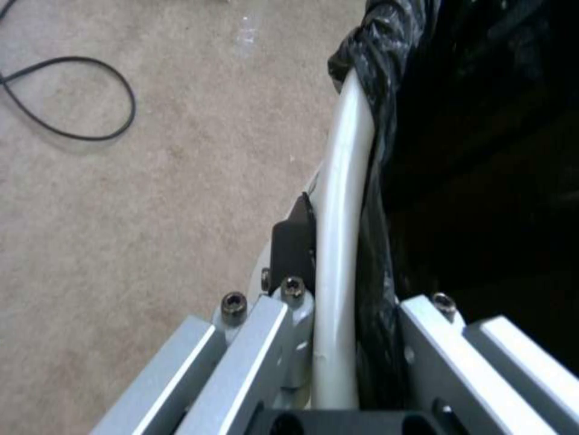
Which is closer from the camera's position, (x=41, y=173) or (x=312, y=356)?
(x=312, y=356)

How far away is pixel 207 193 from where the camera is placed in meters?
0.586

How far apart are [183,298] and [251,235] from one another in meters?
0.153

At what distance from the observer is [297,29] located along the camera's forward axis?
0.899 m

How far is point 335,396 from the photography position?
0.089 m

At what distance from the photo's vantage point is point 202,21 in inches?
30.83

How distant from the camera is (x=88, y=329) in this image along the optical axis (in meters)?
0.429

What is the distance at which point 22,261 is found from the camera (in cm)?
43.5

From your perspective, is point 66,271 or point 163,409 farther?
point 66,271

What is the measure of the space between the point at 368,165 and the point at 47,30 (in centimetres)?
80.5

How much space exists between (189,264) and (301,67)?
535 millimetres

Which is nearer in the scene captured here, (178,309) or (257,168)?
(178,309)

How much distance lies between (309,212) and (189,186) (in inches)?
20.04

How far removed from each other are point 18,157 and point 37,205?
0.083m

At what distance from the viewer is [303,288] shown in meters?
0.096

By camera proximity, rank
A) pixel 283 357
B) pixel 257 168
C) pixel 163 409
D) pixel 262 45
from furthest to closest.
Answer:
pixel 262 45 > pixel 257 168 > pixel 283 357 > pixel 163 409

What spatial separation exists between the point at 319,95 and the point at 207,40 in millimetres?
312

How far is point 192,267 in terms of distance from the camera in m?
0.520

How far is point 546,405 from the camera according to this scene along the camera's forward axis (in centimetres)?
6.5

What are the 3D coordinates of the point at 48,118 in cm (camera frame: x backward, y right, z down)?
(-54.3, -44.9, -13.7)

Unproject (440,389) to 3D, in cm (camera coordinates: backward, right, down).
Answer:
(-7.5, 3.9, 3.3)

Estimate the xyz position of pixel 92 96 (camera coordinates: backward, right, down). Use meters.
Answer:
(-0.590, -0.398, -0.182)

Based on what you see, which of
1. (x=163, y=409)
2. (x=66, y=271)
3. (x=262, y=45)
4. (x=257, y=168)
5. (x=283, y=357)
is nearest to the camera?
(x=163, y=409)
